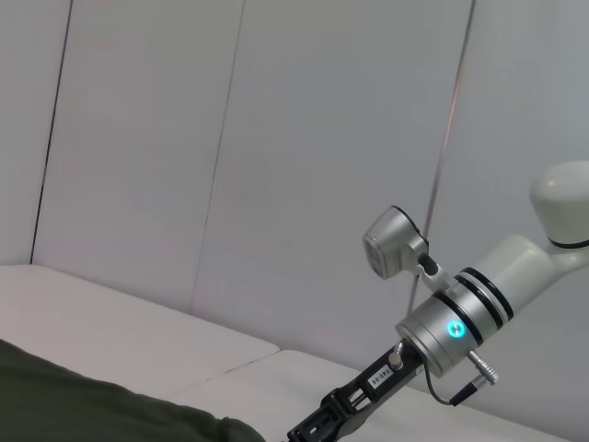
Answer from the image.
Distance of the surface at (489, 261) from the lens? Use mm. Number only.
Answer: 505
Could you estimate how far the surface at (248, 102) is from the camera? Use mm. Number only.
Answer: 930
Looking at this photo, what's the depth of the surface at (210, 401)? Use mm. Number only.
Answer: 624
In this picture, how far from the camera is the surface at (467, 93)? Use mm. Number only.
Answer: 775
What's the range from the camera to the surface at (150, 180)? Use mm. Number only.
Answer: 1015
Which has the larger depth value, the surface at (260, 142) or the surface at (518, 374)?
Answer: surface at (260, 142)
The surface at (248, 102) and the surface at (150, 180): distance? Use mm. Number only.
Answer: 236
